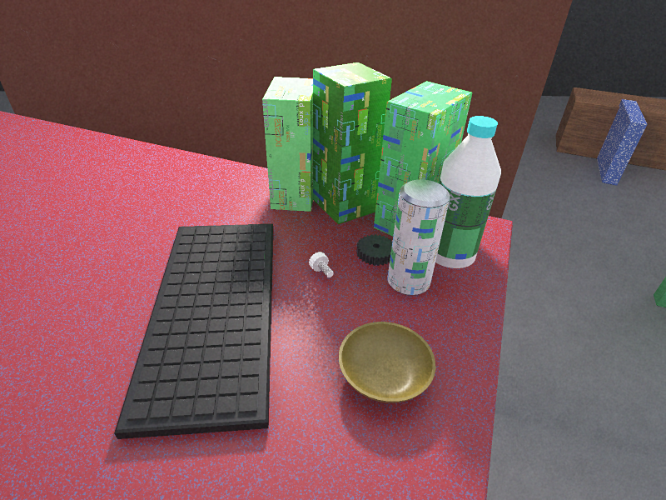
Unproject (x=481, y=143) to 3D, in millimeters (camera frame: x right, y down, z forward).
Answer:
(164, -117, 483)

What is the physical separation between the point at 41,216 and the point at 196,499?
49.8 centimetres

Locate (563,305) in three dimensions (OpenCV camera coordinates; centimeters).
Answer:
(94.3, 22.7, 178.7)

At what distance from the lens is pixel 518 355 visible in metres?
1.583

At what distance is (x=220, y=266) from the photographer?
53.6 cm

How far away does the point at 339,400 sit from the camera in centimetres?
41.6

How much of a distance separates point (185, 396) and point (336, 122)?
1.188ft

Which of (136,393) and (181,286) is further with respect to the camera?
(181,286)

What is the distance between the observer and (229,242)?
1.888ft

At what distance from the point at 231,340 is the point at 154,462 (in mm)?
126

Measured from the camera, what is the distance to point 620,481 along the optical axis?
1.244 m

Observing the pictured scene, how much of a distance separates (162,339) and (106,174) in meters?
0.419

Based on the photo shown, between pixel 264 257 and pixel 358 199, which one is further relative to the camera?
pixel 358 199

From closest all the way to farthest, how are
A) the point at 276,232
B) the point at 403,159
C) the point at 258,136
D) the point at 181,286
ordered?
the point at 181,286
the point at 403,159
the point at 276,232
the point at 258,136

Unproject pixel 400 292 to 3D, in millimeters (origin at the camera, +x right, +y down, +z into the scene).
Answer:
(82, 51, 525)

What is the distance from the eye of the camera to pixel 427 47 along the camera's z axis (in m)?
0.840

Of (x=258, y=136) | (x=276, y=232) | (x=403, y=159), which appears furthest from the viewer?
(x=258, y=136)

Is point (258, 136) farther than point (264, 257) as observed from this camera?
Yes

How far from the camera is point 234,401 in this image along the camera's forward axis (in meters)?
0.393

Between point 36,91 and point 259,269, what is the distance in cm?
119.4

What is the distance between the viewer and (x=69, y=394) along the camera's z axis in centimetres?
41.3

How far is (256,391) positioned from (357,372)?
3.95 inches

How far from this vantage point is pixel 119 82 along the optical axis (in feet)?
3.794
